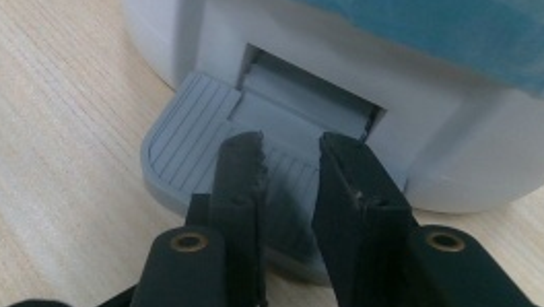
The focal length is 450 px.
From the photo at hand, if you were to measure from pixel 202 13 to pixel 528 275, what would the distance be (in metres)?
0.12

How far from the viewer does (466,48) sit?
0.276ft

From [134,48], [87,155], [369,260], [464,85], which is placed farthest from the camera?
[134,48]

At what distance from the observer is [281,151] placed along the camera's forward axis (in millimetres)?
104

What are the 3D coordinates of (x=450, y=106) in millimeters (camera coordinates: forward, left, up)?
(107, -42, 11)

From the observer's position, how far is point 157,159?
97mm

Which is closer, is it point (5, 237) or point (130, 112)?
point (5, 237)

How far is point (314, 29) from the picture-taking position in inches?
4.19

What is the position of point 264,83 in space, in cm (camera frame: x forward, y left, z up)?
(11.1, 0.2, 1.7)

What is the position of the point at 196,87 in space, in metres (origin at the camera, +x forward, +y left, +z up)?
(0.116, 0.020, 0.017)

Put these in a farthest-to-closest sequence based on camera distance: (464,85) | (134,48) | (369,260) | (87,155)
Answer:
1. (134,48)
2. (87,155)
3. (464,85)
4. (369,260)

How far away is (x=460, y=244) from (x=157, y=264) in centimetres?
4.5

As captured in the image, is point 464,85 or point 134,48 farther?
point 134,48

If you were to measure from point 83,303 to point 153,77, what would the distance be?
7.5 centimetres

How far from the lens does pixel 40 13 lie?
0.496ft

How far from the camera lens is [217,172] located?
0.08m

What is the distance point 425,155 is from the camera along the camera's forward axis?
0.12m

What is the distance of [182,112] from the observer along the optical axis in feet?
0.34

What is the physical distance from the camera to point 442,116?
110mm

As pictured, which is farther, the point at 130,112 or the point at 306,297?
the point at 130,112

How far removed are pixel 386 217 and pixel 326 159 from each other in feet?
0.07

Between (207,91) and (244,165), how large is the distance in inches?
1.47
